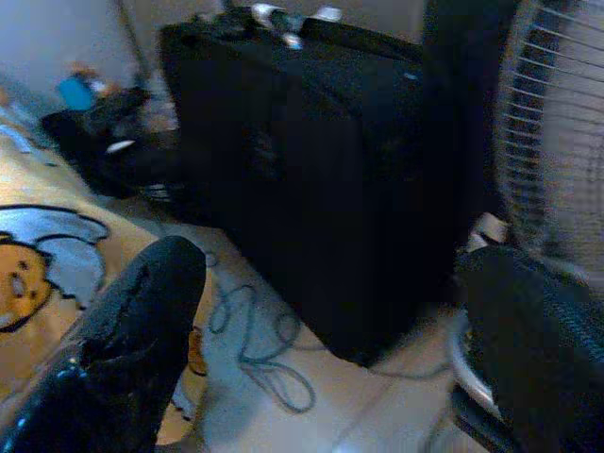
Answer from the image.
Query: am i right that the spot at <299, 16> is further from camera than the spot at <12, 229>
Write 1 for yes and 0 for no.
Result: 1
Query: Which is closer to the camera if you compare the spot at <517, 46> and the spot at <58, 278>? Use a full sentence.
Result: Out of the spot at <517, 46> and the spot at <58, 278>, closest to the camera is the spot at <517, 46>.
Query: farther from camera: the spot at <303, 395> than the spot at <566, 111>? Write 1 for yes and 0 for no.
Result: 1
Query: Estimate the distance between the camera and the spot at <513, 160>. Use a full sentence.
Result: From where the picture was taken, the spot at <513, 160> is about 33.9 cm away.
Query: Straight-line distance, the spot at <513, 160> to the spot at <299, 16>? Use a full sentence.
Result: As the crow flies, the spot at <513, 160> to the spot at <299, 16> is 51.6 cm.
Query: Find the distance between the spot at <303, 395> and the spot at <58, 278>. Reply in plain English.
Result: Straight-line distance, the spot at <303, 395> to the spot at <58, 278>: 56.5 cm.
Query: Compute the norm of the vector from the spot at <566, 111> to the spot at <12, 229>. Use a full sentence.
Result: From the spot at <566, 111> to the spot at <12, 229> it is 55.3 cm.
